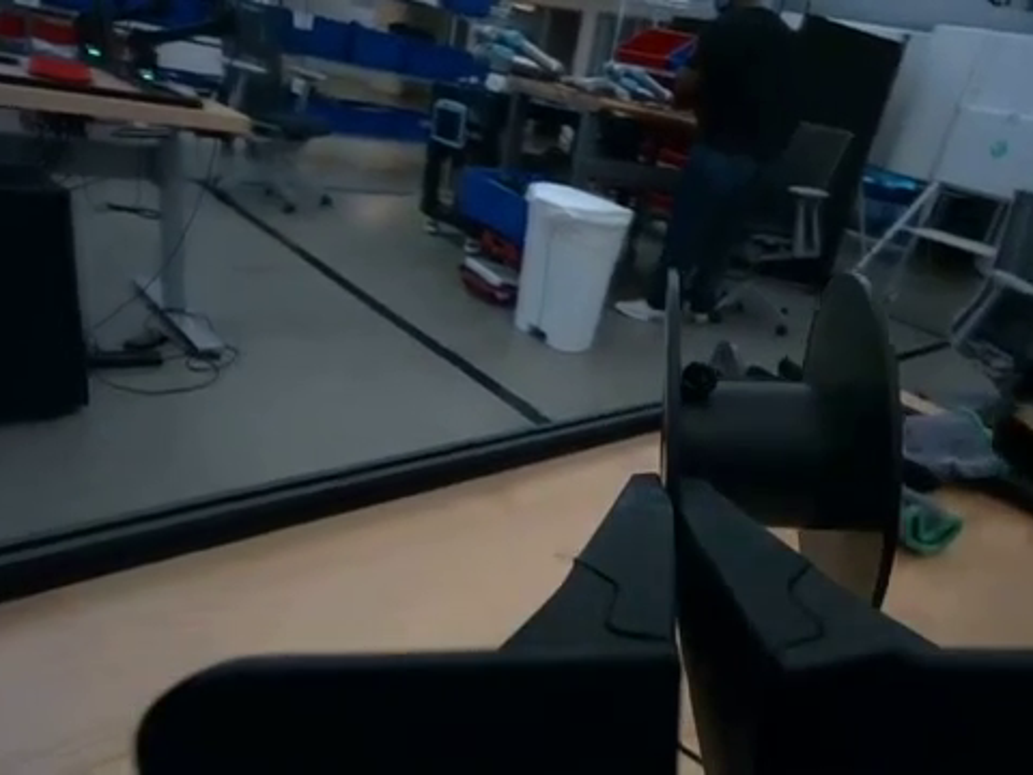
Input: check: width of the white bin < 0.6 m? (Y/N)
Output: Y.
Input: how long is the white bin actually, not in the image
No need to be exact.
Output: Roughly 0.6 m.
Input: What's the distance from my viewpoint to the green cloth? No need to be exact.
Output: Roughly 0.5 m.
